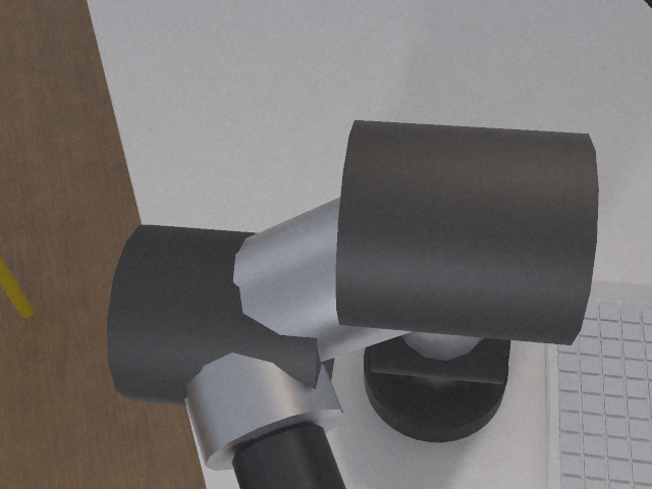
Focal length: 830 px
> depth check: pixel 456,340 vs pixel 475,332, which is farther
Pixel 456,340
> What distance separates pixel 456,340 from pixel 475,332? No need to be exact.
Around 132 mm
> Estimate, in the real 3D scene, the distance from pixel 581,451 to pixel 232,458. No need to be exact.
Around 379 mm
> Taking 600 mm as the threshold, is pixel 305,88 beyond it from the camera?
Yes
> What's the distance from my viewpoint to pixel 581,451? No need to be exact.
Around 689 mm
> How far does the camera sit from pixel 197,23? No need to be exact.
Around 1072 mm
